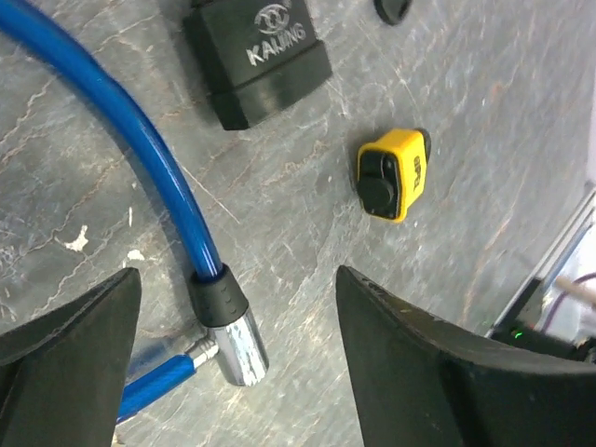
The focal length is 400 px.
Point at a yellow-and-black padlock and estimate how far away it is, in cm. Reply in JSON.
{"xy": [393, 157], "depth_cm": 22.3}
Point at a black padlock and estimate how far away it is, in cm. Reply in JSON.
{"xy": [259, 48], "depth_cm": 15.6}
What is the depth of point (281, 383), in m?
0.251
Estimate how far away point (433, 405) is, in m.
0.073
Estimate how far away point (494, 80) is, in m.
0.333
